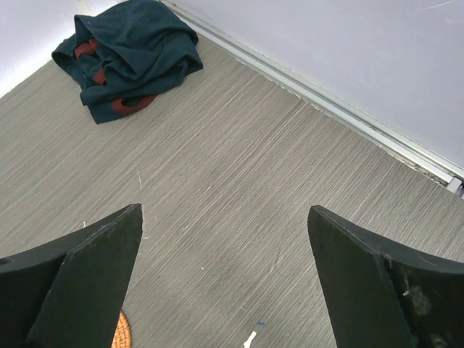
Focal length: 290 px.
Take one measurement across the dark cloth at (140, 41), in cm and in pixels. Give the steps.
True size ~ 19.3 cm
Edges: (77, 82), (177, 18)
Size in the image = sqrt((177 - 77)**2 + (82 - 18)**2) = 119 px
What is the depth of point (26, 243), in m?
0.368
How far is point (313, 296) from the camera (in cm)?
29.8
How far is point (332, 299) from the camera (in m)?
0.116
